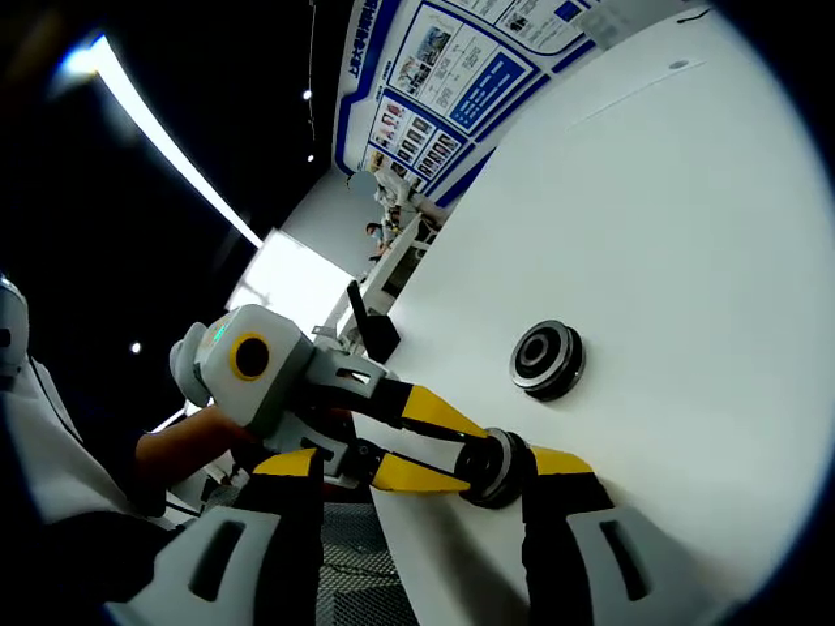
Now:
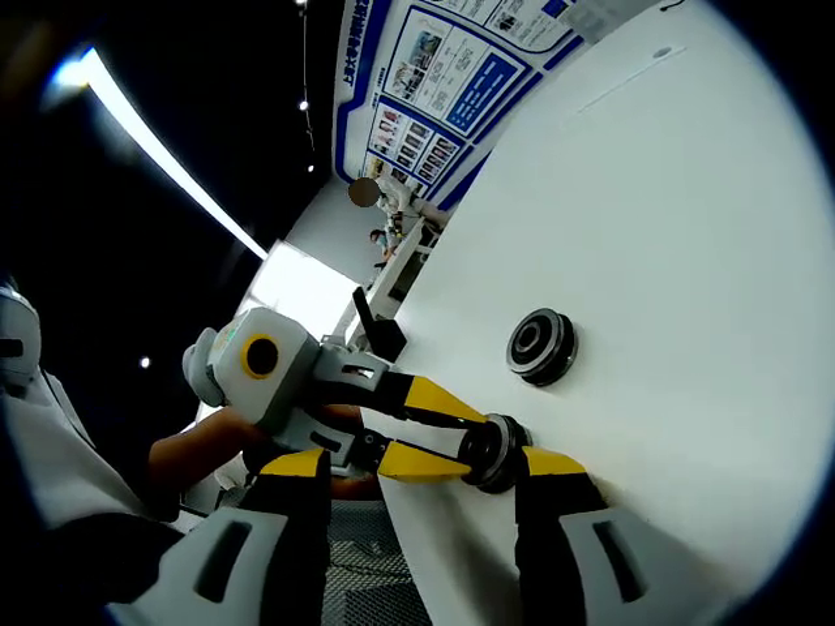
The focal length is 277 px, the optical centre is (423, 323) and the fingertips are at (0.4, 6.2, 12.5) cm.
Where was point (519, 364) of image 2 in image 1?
[524, 378]
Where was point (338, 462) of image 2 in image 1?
[330, 472]
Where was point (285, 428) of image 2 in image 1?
[275, 431]
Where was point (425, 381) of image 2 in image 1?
[425, 391]
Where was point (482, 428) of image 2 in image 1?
[482, 443]
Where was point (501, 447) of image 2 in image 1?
[502, 464]
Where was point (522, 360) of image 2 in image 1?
[527, 374]
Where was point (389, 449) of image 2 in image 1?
[384, 461]
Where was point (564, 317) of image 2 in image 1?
[572, 331]
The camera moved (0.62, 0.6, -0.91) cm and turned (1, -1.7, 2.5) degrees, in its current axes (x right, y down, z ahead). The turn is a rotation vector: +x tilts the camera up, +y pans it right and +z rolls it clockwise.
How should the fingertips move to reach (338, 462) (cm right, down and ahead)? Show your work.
In image 1: (330, 472)
Lens distortion: too large to triangulate
Estimated depth ≈ 13.6 cm
Right of the camera ≈ -4.7 cm
Down from the camera ≈ 7.8 cm
From the fingertips = (right, down, depth) − fingertips = (-4.7, 7.8, 13.6) − (0.4, 6.2, 12.5) = (-5.1, 1.6, 1.1) cm
Would the fingertips close on that exact spot? no
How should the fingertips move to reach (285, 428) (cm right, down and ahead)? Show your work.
In image 1: (275, 431)
Lens distortion: too large to triangulate
Estimated depth ≈ 15.7 cm
Right of the camera ≈ -9.1 cm
Down from the camera ≈ 6.9 cm
From the fingertips = (right, down, depth) − fingertips = (-9.1, 6.9, 15.7) − (0.4, 6.2, 12.5) = (-9.5, 0.7, 3.2) cm
Would the fingertips close on that exact spot? no
